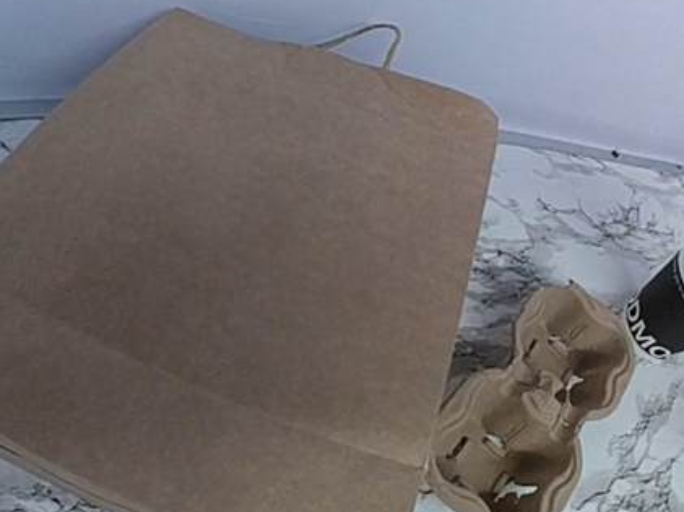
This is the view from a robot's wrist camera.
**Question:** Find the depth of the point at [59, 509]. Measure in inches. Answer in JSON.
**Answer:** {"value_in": 10.8}

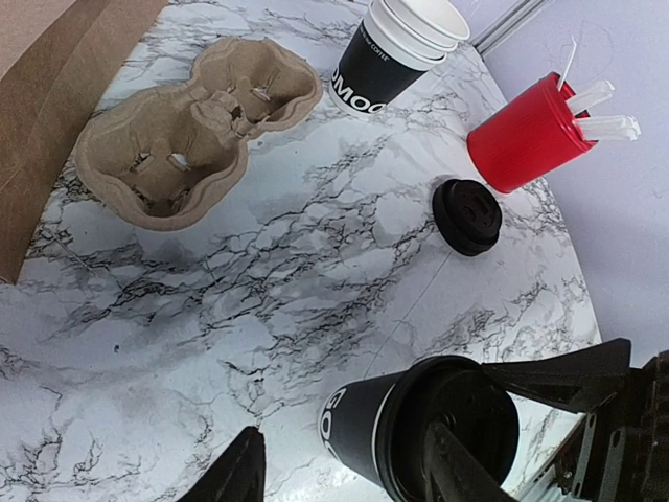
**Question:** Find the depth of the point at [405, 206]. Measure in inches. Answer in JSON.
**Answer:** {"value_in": 13.7}

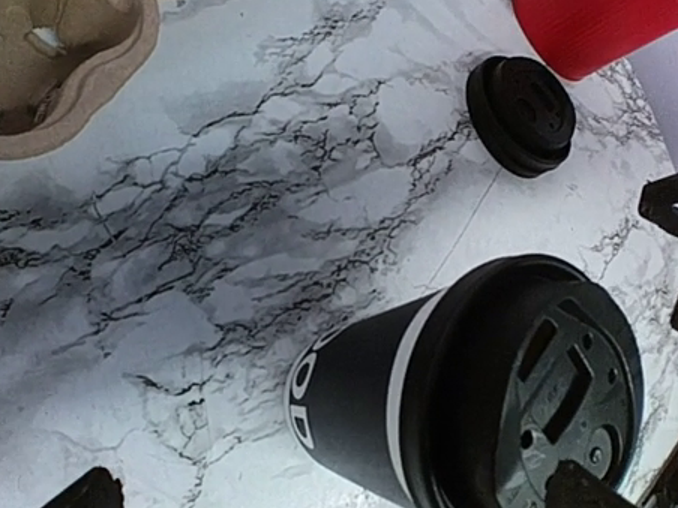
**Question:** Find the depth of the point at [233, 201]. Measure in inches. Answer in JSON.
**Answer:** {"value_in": 8.8}

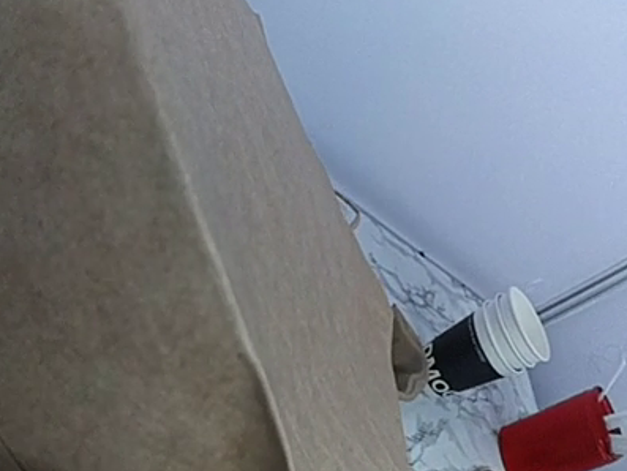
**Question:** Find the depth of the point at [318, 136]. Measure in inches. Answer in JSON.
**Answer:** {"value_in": 26.0}

